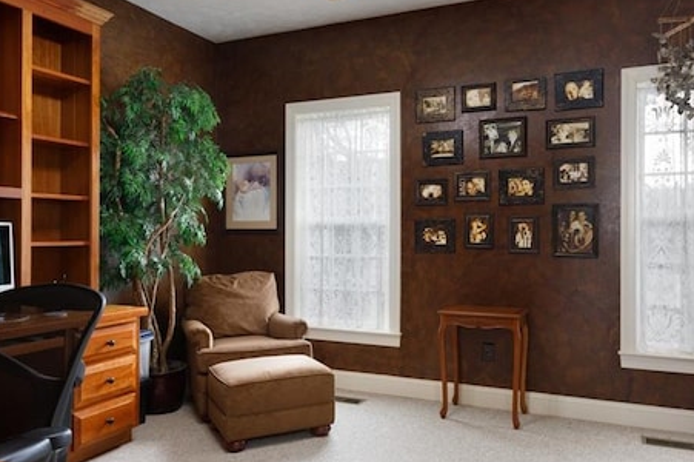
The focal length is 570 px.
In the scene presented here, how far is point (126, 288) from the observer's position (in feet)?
13.7

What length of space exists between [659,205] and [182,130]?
3.08 metres

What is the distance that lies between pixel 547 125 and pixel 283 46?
2.25 meters

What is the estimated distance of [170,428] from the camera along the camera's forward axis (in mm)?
3582

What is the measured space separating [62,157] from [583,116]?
3329 millimetres

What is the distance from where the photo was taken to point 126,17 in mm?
4183

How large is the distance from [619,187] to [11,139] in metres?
3.56

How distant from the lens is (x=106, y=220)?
3677 millimetres

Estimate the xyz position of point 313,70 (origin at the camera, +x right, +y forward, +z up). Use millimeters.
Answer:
(-268, 4659, 1297)

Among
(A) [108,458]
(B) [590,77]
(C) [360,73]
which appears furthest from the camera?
(C) [360,73]

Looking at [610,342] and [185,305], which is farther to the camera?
[185,305]

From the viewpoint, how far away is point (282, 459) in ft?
9.98

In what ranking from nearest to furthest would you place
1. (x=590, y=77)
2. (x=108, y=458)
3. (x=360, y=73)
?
(x=108, y=458), (x=590, y=77), (x=360, y=73)

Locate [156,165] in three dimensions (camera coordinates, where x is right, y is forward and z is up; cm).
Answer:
(-123, 378, 42)

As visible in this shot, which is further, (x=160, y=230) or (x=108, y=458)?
(x=160, y=230)

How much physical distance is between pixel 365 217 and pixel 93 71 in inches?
82.5

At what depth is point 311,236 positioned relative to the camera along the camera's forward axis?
4692mm

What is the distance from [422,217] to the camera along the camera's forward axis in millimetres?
4251

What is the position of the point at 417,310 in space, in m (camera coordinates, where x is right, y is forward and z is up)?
(0.53, 4.26, -0.59)

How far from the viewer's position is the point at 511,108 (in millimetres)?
3939

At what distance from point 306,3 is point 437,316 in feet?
8.06

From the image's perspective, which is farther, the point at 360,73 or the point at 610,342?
the point at 360,73

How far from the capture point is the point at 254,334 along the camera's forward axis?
4.22 meters
